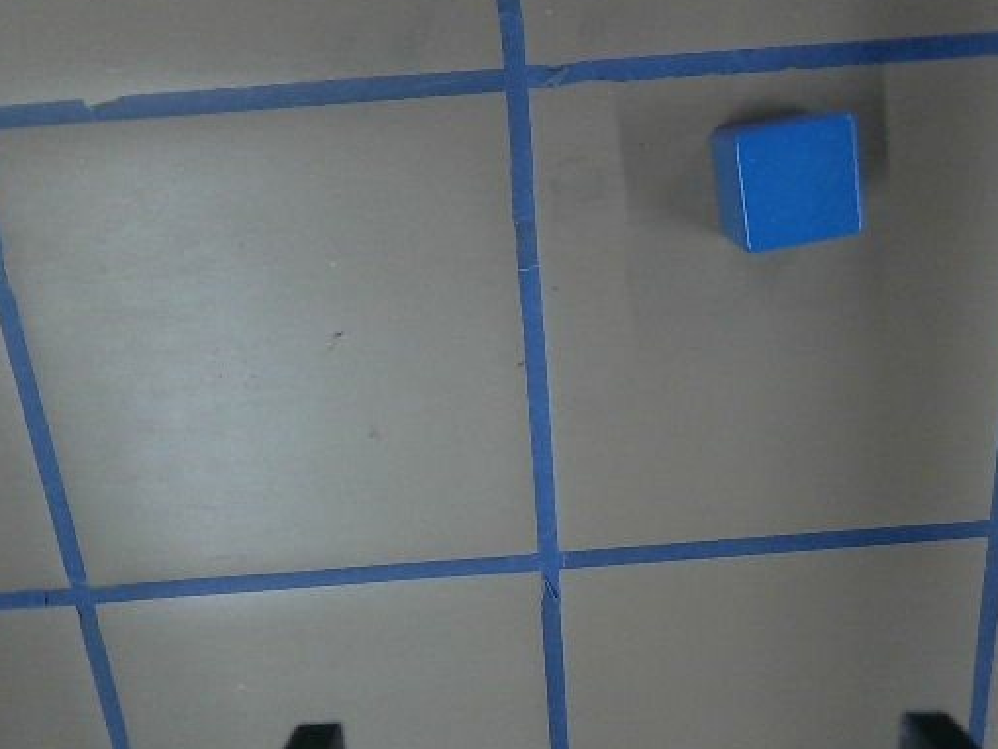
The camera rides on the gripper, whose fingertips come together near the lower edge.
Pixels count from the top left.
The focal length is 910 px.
Camera frame question: should the TCP go up or down to point at the blue block?
A: down B: up
B
L/R offset to the blue block from the tips?
A: left 82 millimeters B: right 82 millimeters
B
How far to go forward till I'm level with the blue block?
A: 477 millimeters B: 223 millimeters
B
